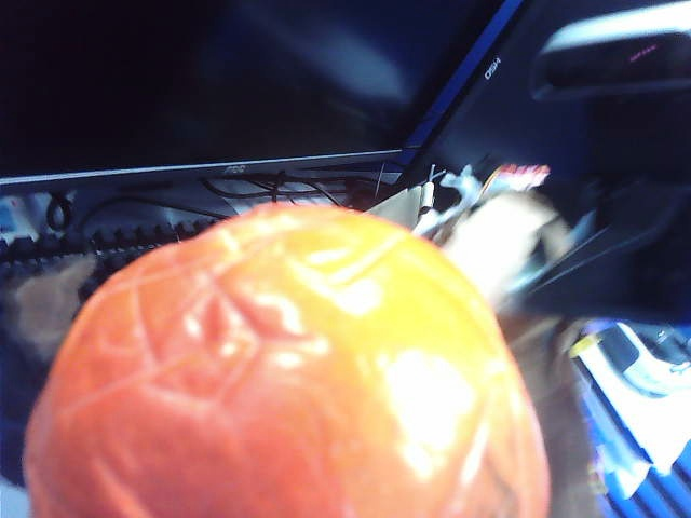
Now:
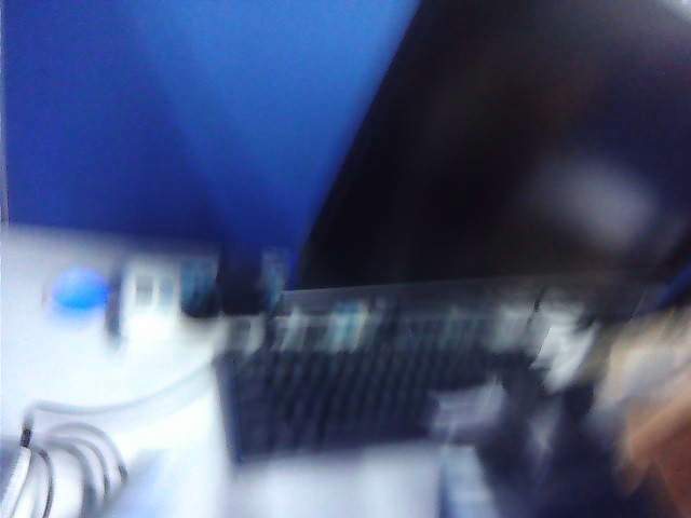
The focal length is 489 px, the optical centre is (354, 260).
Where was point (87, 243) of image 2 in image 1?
out of view
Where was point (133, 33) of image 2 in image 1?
out of view
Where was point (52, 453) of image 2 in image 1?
out of view
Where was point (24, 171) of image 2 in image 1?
out of view
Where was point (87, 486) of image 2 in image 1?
out of view
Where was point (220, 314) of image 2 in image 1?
out of view
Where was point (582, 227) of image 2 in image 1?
[302, 80]
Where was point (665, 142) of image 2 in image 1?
out of view
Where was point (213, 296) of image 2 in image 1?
out of view
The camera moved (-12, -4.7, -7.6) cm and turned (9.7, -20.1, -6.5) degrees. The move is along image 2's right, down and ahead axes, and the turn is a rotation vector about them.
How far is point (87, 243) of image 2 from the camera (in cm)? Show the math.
In image 1: out of view, so can't triangulate
Depth by eye ~ 57.4 cm
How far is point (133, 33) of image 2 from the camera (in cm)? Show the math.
In image 1: out of view, so can't triangulate
Depth by eye ~ 42.6 cm
